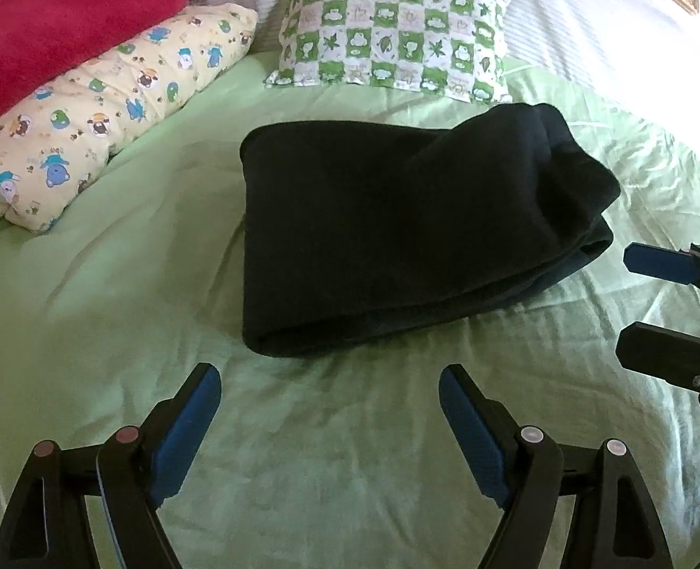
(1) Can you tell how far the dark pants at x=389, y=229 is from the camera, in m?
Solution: 0.151 meters.
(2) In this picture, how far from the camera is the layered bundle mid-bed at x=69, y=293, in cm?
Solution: 17.0 centimeters.
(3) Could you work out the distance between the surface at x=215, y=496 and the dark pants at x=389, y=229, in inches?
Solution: 5.7 inches.
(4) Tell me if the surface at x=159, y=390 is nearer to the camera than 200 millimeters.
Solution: Yes.
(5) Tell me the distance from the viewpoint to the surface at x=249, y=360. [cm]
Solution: 15.9 centimeters.
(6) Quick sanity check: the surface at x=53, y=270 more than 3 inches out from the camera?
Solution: Yes.
